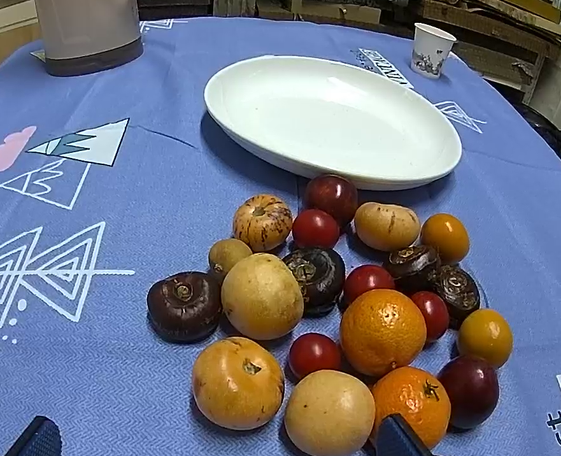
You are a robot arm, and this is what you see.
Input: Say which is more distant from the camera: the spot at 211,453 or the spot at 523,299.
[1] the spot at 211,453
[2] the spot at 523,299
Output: [2] the spot at 523,299
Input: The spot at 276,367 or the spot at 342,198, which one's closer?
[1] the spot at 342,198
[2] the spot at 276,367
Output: [2] the spot at 276,367
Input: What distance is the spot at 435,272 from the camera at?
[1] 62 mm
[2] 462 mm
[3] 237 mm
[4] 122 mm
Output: [3] 237 mm
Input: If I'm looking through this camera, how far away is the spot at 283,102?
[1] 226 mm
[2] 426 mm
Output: [2] 426 mm
